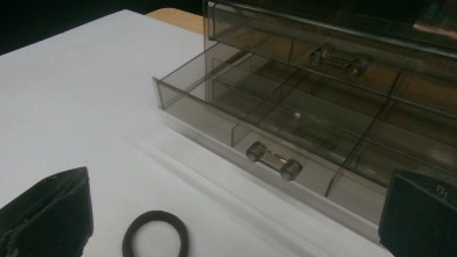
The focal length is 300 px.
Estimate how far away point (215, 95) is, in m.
0.285
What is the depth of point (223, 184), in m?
0.235
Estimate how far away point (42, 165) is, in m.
0.256
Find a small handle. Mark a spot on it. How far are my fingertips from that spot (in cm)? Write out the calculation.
Where the fingertips would meet: at (228, 185), depth ~ 11.2 cm
Small handle: at (289, 166), depth ~ 17.8 cm
Ahead = object depth - fingertip depth = 17.8 - 11.2 = 6.6 cm
Right of the fingertips ~ 4.2 cm
Down from the fingertips ~ -0.7 cm
Distance = sqrt(ahead**2 + right**2 + down**2) = sqrt(6.6**2 + 4.2**2 + (-0.7)**2) = 7.9 cm
